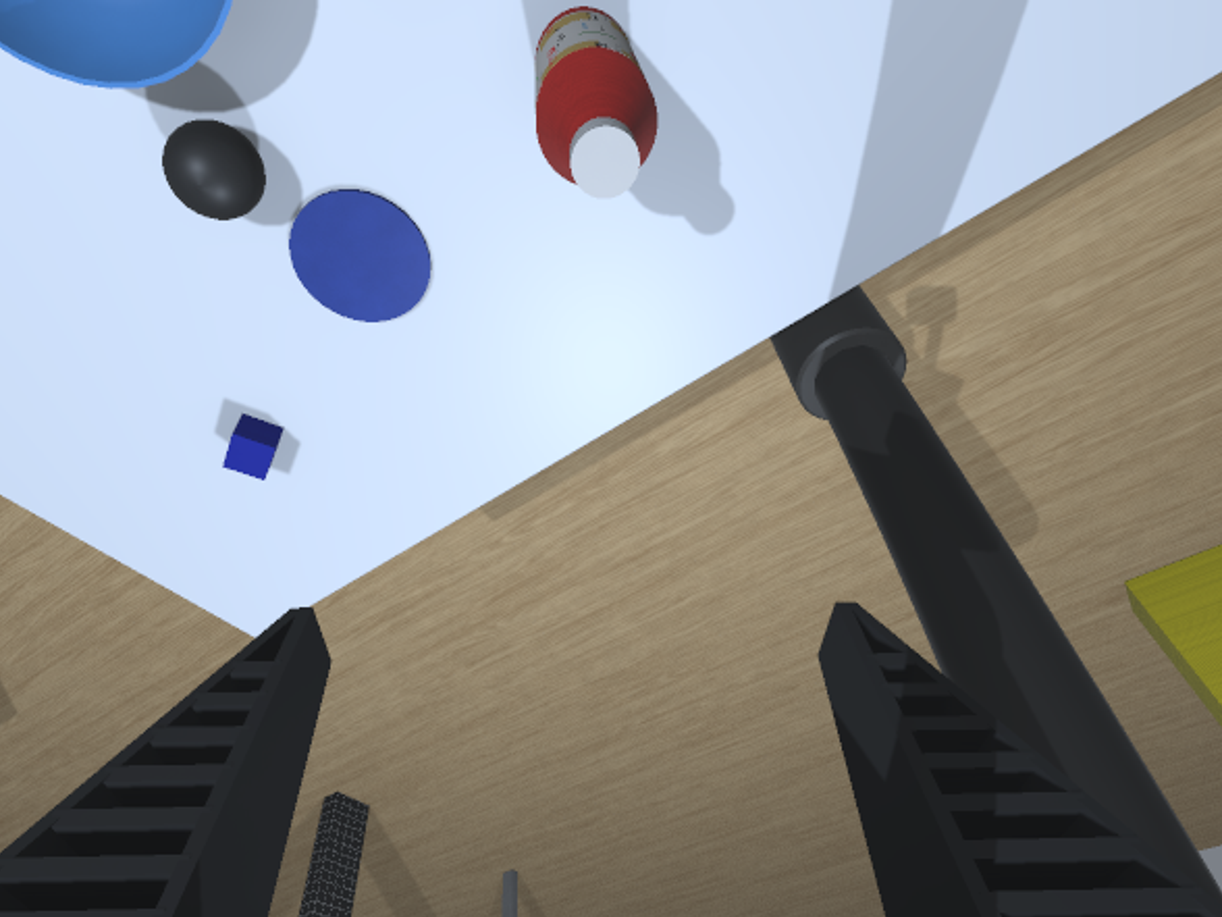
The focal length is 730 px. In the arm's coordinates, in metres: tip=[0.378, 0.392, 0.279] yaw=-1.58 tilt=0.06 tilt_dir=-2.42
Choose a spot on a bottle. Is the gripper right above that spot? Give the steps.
Bottle: at (593, 102)
Where the gripper would land: (551, 166)
Offset right in the image ~ 0.020 m
Offset up in the image ~ 0.035 m
Image right, in the arm's axes = (cos(yaw), sin(yaw)) = (cos(-1.58), sin(-1.58)) = (-0.009, -1.000)
Image up, in the arm's axes = (-sin(yaw), cos(yaw)) = (1.000, -0.009)
Move = offset right * image right + offset up * image up = 0.020 * (-0.009, -1.000) + 0.035 * (1.000, -0.009) = (0.035, -0.020) m
Target = tip + move = (0.378, 0.392) + (0.035, -0.020) = (0.413, 0.372) m
Distance to move = sqrt(0.035**2 + (-0.020)**2) = 0.040 m
Lined up (within 0.02 m)? 0.040 >= 0.02, so no
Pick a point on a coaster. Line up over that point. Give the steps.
Coaster: at (360, 254)
Where the gripper would land: (551, 166)
Offset right in the image ~ -0.135 m
Offset up in the image ~ -0.099 m
Image right, in the arm's axes = (cos(yaw), sin(yaw)) = (cos(-1.58), sin(-1.58)) = (-0.009, -1.000)
Image up, in the arm's axes = (-sin(yaw), cos(yaw)) = (1.000, -0.009)
Move = offset right * image right + offset up * image up = -0.135 * (-0.009, -1.000) + (-0.099) * (1.000, -0.009) = (-0.098, 0.136) m
Target = tip + move = (0.378, 0.392) + (-0.098, 0.136) = (0.280, 0.528) m
Distance to move = sqrt((-0.098)**2 + 0.136**2) = 0.168 m
Already lined up (within 0.02 m)? 0.168 >= 0.02, so no
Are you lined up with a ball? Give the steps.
Ball: at (213, 169)
Where the gripper would land: (551, 166)
Offset right in the image ~ -0.197 m
Offset up in the image ~ -0.024 m
Image right, in the arm's axes = (cos(yaw), sin(yaw)) = (cos(-1.58), sin(-1.58)) = (-0.009, -1.000)
Image up, in the arm's axes = (-sin(yaw), cos(yaw)) = (1.000, -0.009)
Move = offset right * image right + offset up * image up = -0.197 * (-0.009, -1.000) + (-0.024) * (1.000, -0.009) = (-0.022, 0.197) m
Target = tip + move = (0.378, 0.392) + (-0.022, 0.197) = (0.356, 0.589) m
Distance to move = sqrt((-0.022)**2 + 0.197**2) = 0.198 m
Lined up (within 0.02 m)? 0.198 >= 0.02, so no
